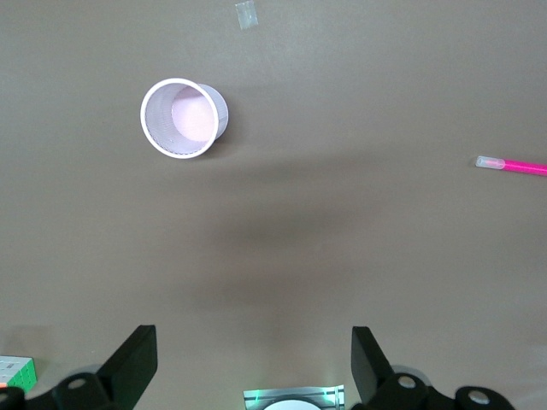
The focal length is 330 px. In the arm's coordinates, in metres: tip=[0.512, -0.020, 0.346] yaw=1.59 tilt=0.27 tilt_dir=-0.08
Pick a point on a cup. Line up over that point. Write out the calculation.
Cup: pixel (183, 111)
Where the gripper would land: (274, 166)
Offset right in the image ≈ -0.128 m
Offset up in the image ≈ 0.082 m
Image right, in the arm's axes = (cos(yaw), sin(yaw)) = (cos(1.59), sin(1.59)) = (-0.019, 1.000)
Image up, in the arm's axes = (-sin(yaw), cos(yaw)) = (-1.000, -0.019)
Move = offset right * image right + offset up * image up = -0.128 * (-0.019, 1.000) + 0.082 * (-1.000, -0.019) = (-0.080, -0.130) m
New position = tip + move = (0.512, -0.020) + (-0.080, -0.130) = (0.432, -0.150) m
Length of the move = sqrt((-0.080)^2 + (-0.130)^2) = 0.153 m
Already lined up (within 0.02 m)? 0.153 >= 0.02, so no
